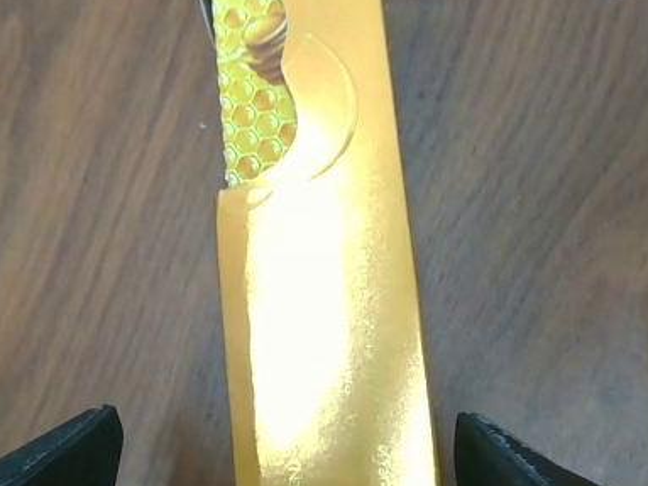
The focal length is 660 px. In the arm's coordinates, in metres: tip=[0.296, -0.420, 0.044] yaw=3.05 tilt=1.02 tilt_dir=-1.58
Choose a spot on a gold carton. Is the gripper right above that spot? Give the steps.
Gold carton: pixel (312, 334)
Spot straight below the gripper: (285, 429)
Error right in the picture ≈ 0.009 m
Error up in the picture ≈ 0.018 m
Picture right, in the arm's axes = (cos(yaw), sin(yaw)) = (cos(3.05), sin(3.05)) = (-0.996, 0.091)
Picture up, in the arm's axes = (-sin(yaw), cos(yaw)) = (-0.091, -0.996)
Move = error right · picture right + error up · picture up = 0.009 · (-0.996, 0.091) + 0.018 · (-0.091, -0.996) = (-0.011, -0.017) m
Goal = tip + move = (0.296, -0.420) + (-0.011, -0.017) = (0.285, -0.437) m
Length of the move = √((-0.011)² + (-0.017)²) = 0.02025 m
Lined up (within 0.02 m)? 0.02025 ≥ 0.02, so no
